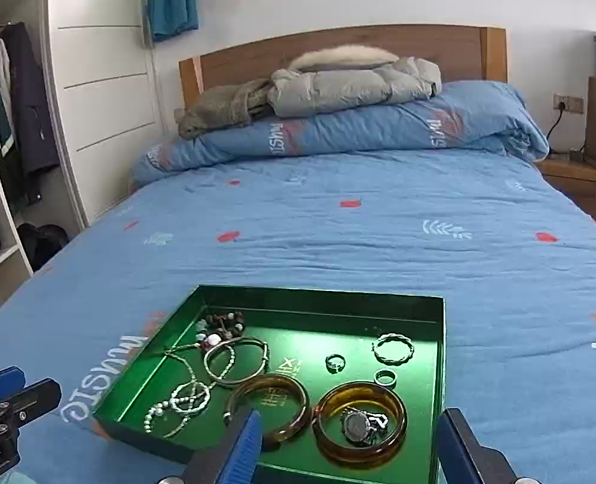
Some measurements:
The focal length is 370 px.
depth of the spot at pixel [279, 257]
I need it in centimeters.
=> 57.5 centimeters.
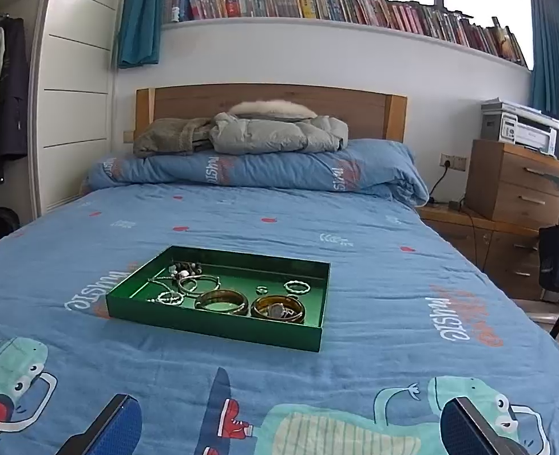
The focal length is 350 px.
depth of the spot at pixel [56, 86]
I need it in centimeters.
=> 146.2 centimeters.
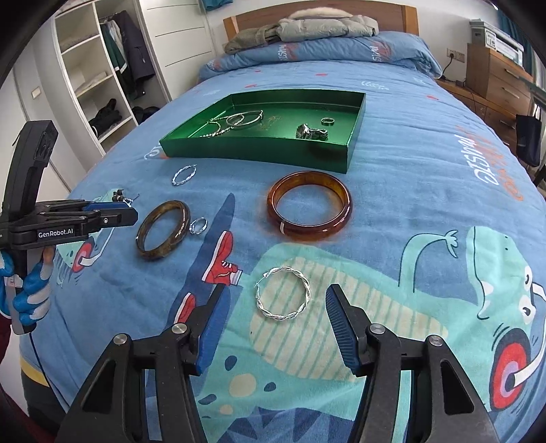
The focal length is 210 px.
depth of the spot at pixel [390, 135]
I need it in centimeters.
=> 24.5 centimeters.
